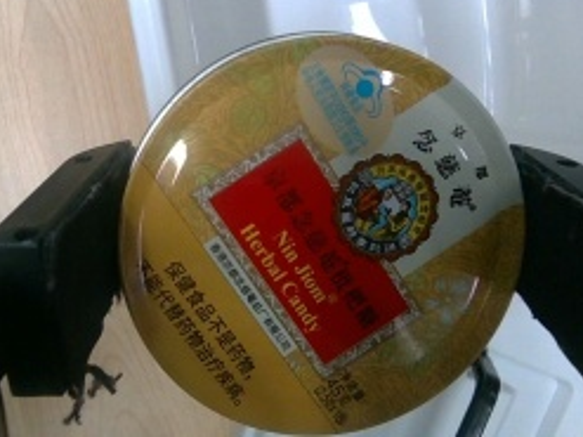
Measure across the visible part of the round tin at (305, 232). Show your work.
Real size ≈ 6.6 cm
Edges: (123, 232), (522, 232)
Apparent size = 522 - 123 = 399 px
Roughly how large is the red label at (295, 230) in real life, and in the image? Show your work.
Real size ≈ 3.3 cm
Edges: (255, 170), (367, 337)
Apparent size = √((367 - 255)² + (337 - 170)²) = 201 px
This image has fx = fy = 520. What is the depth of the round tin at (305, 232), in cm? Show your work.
Depth = focal length × real size / apparent size = 520 × 6.6 / 399 = 8.6 cm
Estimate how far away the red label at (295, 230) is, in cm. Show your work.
Depth = focal length × real size / apparent size = 520 × 3.3 / 201 = 8.5 cm
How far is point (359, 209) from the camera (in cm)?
8.2
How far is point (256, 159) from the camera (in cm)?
8.0
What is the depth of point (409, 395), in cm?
8.6
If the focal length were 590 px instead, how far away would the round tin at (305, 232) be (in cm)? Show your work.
Depth = focal length × real size / apparent size = 590 × 6.6 / 399 = 9.8 cm
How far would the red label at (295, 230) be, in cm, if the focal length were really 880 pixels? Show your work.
Depth = focal length × real size / apparent size = 880 × 3.3 / 201 = 14.4 cm
